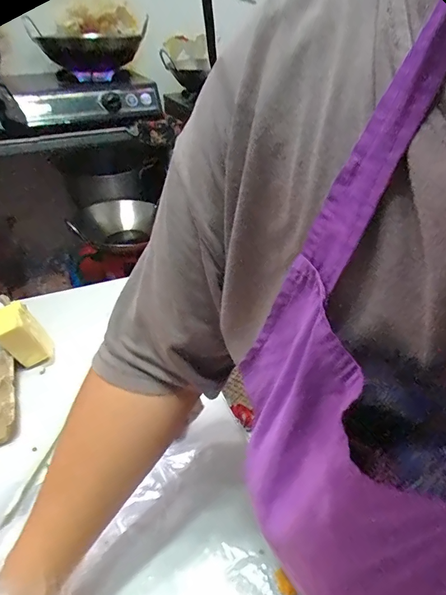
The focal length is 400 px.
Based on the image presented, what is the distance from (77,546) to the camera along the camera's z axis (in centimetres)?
31.4

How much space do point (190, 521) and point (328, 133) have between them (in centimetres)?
42.5

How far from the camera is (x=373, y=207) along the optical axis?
6.78 inches

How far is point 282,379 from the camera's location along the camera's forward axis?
0.217 metres

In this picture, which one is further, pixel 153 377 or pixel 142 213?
pixel 142 213

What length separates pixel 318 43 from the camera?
19.4 cm

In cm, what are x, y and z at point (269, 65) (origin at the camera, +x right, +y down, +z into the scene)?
(2.3, -11.7, 20.4)

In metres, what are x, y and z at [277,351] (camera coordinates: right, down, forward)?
(0.032, 0.031, 0.236)

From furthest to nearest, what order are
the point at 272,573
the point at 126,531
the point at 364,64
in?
the point at 126,531 > the point at 272,573 > the point at 364,64

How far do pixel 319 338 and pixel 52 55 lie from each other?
1.310 metres

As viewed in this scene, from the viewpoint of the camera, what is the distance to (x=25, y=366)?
0.622m

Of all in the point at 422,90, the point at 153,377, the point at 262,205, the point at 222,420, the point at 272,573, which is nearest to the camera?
the point at 422,90

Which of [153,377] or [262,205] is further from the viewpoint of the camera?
[153,377]

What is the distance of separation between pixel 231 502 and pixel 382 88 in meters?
0.436

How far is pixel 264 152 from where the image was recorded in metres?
0.207

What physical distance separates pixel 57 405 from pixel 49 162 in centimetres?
79.5

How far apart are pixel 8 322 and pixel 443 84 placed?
58.5cm

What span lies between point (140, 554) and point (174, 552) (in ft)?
0.116

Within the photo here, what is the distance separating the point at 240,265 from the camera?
0.242 m

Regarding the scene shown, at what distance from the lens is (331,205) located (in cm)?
18.9

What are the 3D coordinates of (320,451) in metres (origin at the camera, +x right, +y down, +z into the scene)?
(0.045, 0.071, 0.187)

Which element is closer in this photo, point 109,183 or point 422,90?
point 422,90

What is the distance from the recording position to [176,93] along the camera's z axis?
141.6 cm
